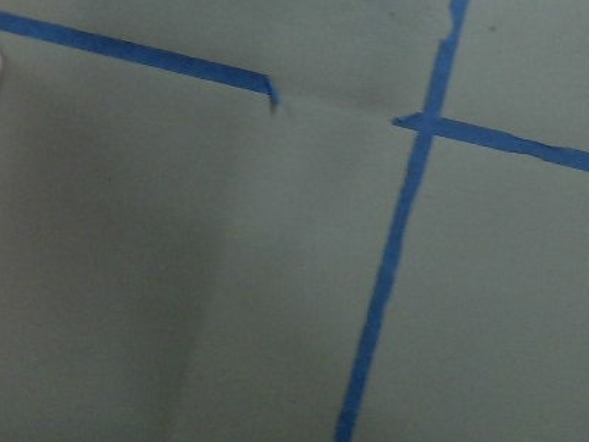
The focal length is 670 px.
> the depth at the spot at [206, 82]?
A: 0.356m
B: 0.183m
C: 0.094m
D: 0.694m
A
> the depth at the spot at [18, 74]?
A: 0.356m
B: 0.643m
A
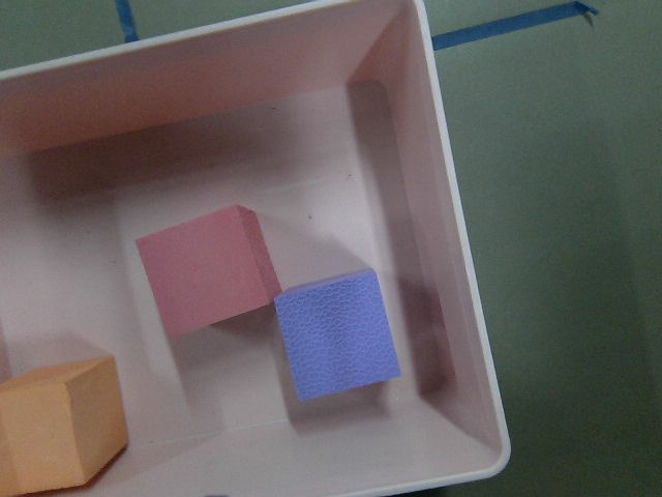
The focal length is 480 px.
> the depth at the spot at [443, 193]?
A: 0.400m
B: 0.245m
B
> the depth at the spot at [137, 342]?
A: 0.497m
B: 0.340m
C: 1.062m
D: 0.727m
B
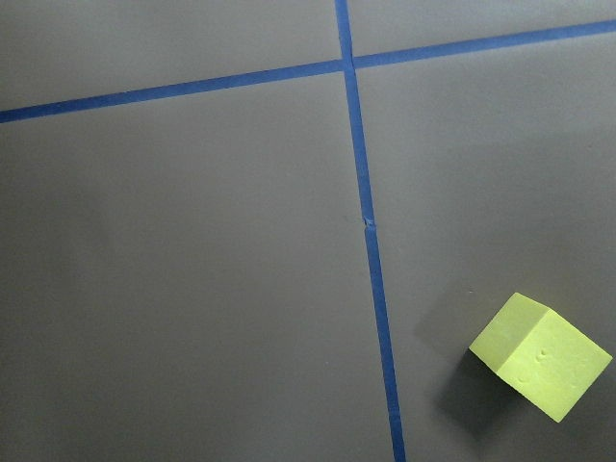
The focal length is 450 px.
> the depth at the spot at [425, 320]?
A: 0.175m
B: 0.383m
B
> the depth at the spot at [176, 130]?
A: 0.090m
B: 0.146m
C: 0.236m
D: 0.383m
D
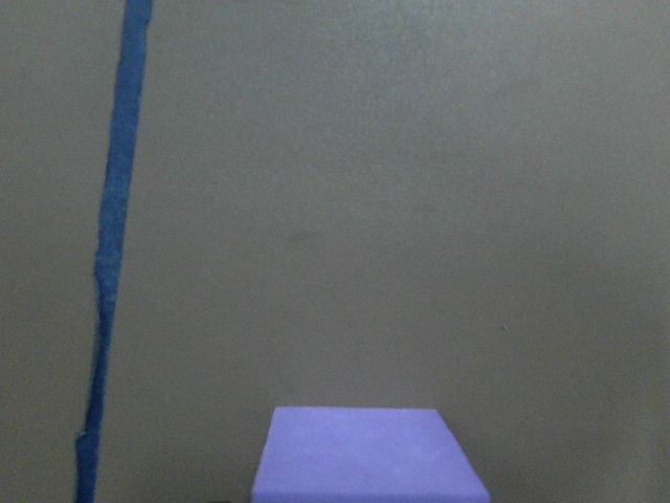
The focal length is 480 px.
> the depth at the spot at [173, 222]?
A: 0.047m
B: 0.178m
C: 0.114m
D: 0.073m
B
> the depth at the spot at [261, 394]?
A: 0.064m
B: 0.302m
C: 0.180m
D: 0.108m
C
